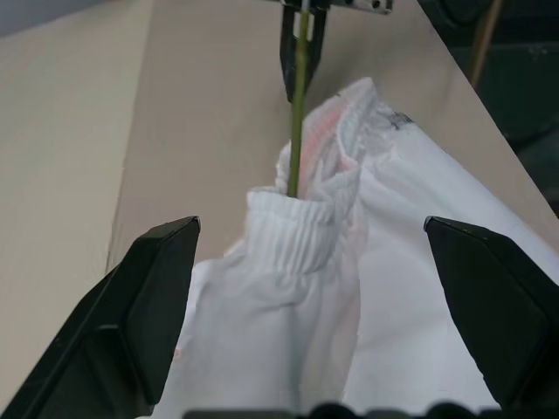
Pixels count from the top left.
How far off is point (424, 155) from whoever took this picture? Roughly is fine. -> I'd say 29 centimetres.
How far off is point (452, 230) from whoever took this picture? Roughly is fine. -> I'd say 9 centimetres.
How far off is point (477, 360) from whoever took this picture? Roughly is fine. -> I'd say 8 centimetres.
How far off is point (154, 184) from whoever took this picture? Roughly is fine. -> I'd say 37 centimetres.
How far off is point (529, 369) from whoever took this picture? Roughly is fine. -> I'd say 6 centimetres.
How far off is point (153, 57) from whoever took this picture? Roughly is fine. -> I'd say 51 centimetres.
